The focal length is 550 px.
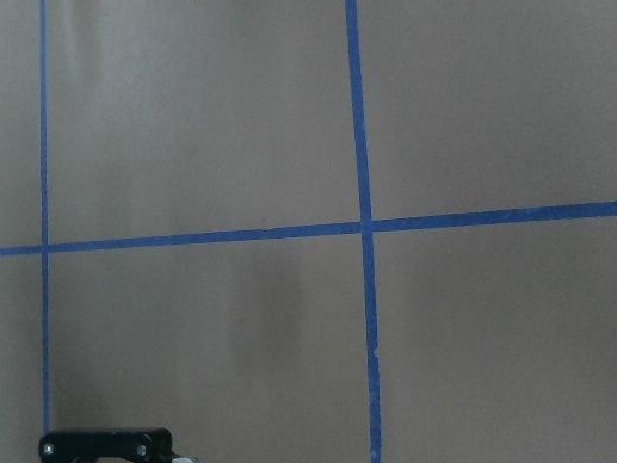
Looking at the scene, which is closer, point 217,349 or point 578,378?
point 578,378

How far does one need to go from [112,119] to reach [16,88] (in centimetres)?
17.5

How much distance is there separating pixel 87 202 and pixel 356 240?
323 millimetres

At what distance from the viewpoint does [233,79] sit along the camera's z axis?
1.729 feet

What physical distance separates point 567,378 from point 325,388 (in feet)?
0.616

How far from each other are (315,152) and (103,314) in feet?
0.983

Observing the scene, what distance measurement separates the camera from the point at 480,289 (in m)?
0.420

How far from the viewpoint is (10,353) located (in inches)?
25.89

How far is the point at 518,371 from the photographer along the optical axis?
0.406m

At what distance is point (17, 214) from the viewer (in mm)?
661

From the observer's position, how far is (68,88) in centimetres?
62.8

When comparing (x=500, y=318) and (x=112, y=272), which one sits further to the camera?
(x=112, y=272)

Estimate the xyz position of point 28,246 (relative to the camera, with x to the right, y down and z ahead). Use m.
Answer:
(-0.338, 0.018, 0.650)

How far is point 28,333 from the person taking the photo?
25.37 inches

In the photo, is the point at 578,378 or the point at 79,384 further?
the point at 79,384

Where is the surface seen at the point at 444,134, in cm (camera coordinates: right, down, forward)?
(10.6, -7.6, 43.6)

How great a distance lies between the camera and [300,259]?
0.488 metres

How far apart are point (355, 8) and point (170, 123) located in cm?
21.6

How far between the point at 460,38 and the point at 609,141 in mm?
134

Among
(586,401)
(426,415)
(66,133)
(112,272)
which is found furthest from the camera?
(66,133)

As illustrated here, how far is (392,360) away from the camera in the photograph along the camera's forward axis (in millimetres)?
447

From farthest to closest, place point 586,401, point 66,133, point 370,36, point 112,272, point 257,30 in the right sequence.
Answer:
1. point 66,133
2. point 112,272
3. point 257,30
4. point 370,36
5. point 586,401

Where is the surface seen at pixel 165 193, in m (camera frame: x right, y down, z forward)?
(-0.147, -0.039, 0.558)
